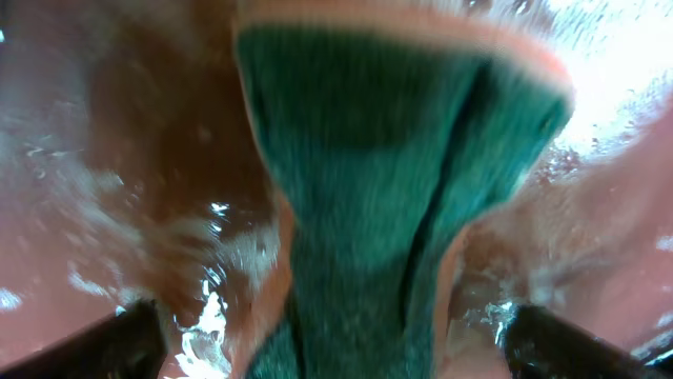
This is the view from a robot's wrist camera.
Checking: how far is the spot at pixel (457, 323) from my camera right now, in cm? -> 9.2 cm.
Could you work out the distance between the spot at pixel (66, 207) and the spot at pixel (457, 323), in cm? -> 10.1 cm.
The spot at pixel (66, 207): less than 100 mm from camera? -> Yes.
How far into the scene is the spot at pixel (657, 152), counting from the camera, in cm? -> 6.9 cm.
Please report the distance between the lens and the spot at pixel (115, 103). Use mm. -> 66 mm.
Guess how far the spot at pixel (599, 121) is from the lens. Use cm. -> 6.7 cm.
